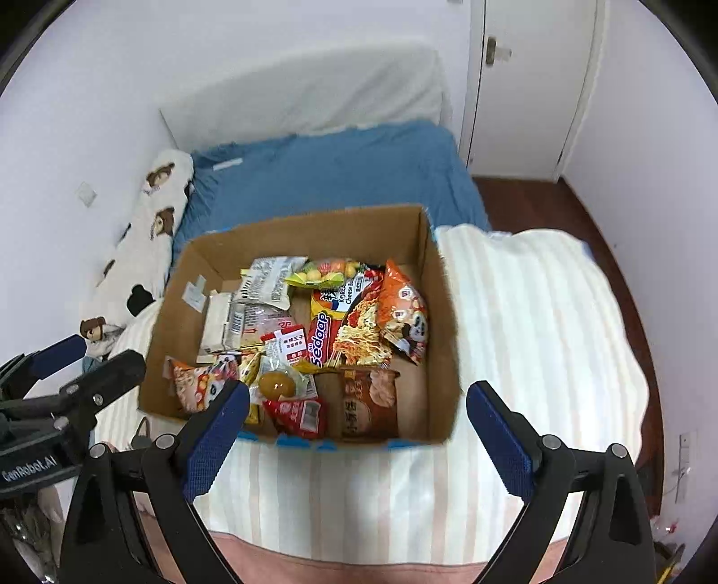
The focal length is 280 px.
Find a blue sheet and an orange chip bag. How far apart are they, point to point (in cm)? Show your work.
Blue sheet: pixel (337, 175), depth ≈ 100.8 cm
Orange chip bag: pixel (404, 309), depth ≈ 30.8 cm
Gap across the image ≈ 55.4 cm
Depth gap = 100.8 − 30.8 = 70.0 cm
Straight-line distance = √(gap across the image² + depth gap²) = √(55.4² + 70.0²) = 89.3 cm
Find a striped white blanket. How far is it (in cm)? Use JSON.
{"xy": [530, 324], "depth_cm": 33.7}
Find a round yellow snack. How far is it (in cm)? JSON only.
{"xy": [275, 383], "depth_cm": 32.1}
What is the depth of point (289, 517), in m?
0.28
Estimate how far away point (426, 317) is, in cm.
32.3
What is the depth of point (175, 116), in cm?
101.7
